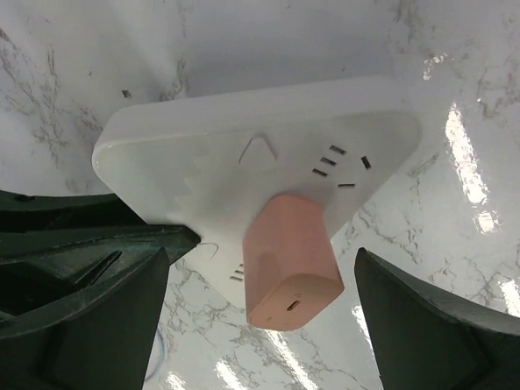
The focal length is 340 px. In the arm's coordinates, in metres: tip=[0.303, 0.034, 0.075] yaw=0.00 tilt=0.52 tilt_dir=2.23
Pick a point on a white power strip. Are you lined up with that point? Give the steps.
White power strip: at (199, 162)
Going straight down, the gripper lands at: (260, 258)
Error right in the picture ≈ -0.024 m
Error up in the picture ≈ 0.042 m
Picture right, in the arm's axes = (cos(yaw), sin(yaw)) = (cos(0.00), sin(0.00)) = (1.000, 0.000)
Picture up, in the arm's axes = (-sin(yaw), cos(yaw)) = (0.000, 1.000)
Move = error right × picture right + error up × picture up = -0.024 × (1.000, 0.000) + 0.042 × (0.000, 1.000) = (-0.024, 0.042) m
New position = tip + move = (0.303, 0.034) + (-0.024, 0.042) = (0.279, 0.076) m
Length of the move = √((-0.024)² + 0.042²) = 0.048 m
Lined up (within 0.02 m)? 0.048 ≥ 0.02, so no
